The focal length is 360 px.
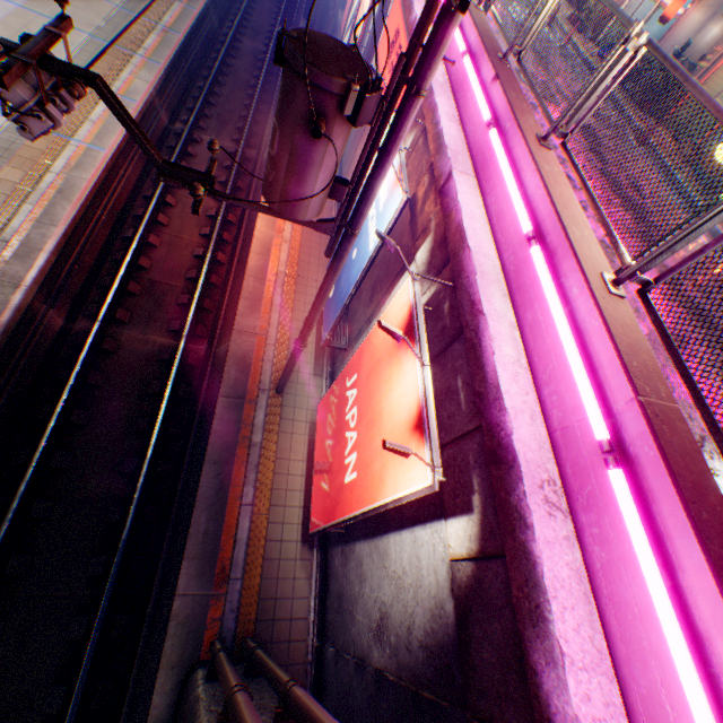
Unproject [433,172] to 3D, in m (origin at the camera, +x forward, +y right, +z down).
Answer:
(6.14, 1.22, -3.21)

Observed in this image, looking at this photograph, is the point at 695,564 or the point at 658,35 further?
the point at 658,35

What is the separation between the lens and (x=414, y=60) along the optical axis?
3.50 metres

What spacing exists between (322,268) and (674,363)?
34.0 feet

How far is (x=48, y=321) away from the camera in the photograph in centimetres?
884

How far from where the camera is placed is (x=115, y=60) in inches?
523

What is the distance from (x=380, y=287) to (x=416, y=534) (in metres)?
4.89

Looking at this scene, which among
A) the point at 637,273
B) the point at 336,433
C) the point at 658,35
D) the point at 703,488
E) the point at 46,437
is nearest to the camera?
the point at 703,488

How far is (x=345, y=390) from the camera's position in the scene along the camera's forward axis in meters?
6.34

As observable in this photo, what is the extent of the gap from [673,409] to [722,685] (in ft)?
5.58

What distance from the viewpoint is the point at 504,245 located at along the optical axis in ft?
14.9

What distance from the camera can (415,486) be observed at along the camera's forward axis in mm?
3555

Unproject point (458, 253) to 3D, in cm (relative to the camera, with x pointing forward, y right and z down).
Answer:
(454, 121, -135)

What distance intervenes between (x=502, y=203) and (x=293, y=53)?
9.80 feet

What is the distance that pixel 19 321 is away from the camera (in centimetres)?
816

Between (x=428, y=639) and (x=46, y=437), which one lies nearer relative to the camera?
(x=428, y=639)

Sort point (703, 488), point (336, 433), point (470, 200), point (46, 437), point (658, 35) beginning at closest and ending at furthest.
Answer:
point (703, 488)
point (470, 200)
point (336, 433)
point (46, 437)
point (658, 35)

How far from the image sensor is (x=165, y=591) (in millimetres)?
7359

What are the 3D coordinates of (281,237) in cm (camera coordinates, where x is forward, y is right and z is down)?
(1208, -266, -413)

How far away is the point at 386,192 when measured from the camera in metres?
6.23

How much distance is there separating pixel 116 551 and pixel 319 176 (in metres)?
8.28

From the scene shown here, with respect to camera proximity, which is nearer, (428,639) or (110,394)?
(428,639)

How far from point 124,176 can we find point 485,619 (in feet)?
49.2
